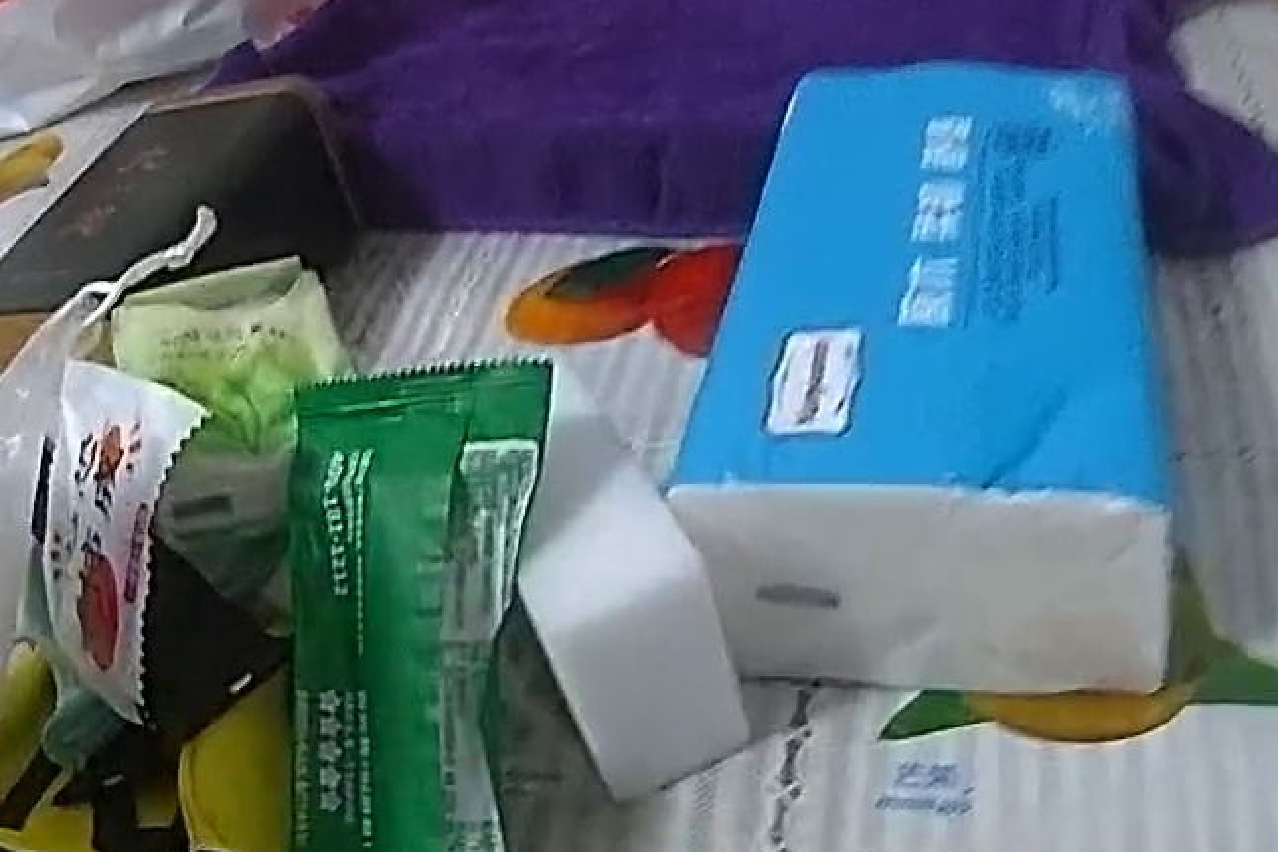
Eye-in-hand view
Input: Should a gripper that must stay clear of the blue tissue pack avoid moving right from the green sachet at pixel (x=405, y=469), as seen by the camera?
Output: yes
Input: To tow the blue tissue pack over to the white sponge block at pixel (x=615, y=586), which way should the robot drag it, right or left?
Output: left
